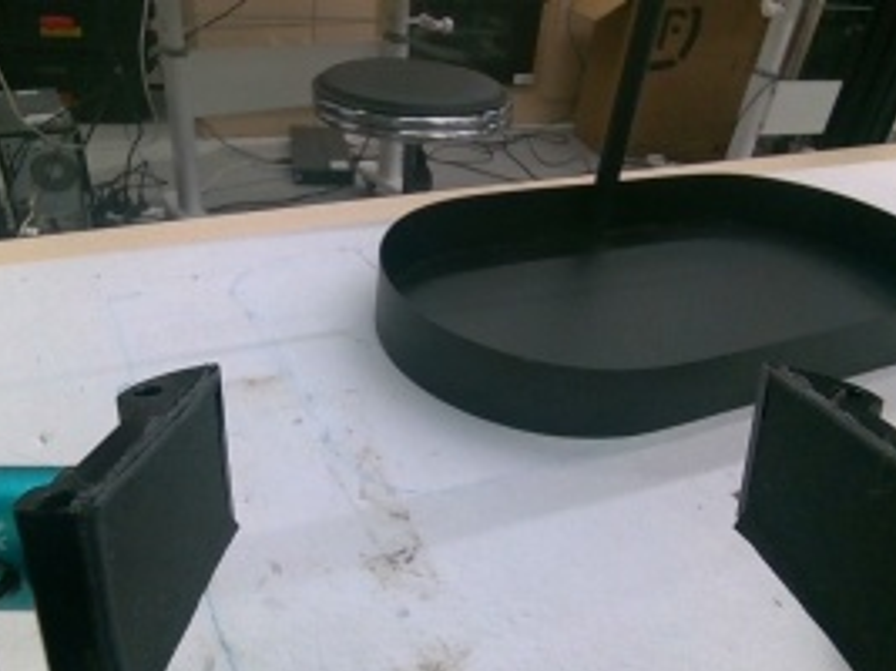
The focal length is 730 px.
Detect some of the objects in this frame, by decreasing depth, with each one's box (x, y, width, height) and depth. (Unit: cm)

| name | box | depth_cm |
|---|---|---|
| cardboard box | [574, 0, 194, 161] | 237.7 |
| black round stool | [312, 57, 198, 134] | 105.9 |

